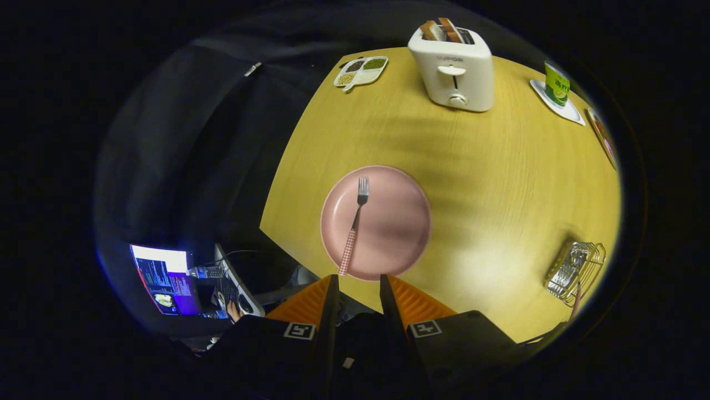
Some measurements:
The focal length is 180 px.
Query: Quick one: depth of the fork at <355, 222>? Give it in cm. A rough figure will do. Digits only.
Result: 33
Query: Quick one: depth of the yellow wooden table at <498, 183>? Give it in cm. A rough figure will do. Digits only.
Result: 22
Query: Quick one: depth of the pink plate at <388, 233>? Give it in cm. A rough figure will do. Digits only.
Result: 30
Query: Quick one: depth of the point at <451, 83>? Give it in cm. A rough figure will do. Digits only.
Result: 19
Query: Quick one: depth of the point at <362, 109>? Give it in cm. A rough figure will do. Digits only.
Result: 39
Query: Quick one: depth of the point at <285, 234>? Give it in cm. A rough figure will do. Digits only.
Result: 44
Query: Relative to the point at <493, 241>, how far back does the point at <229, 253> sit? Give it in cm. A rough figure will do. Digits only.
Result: 54
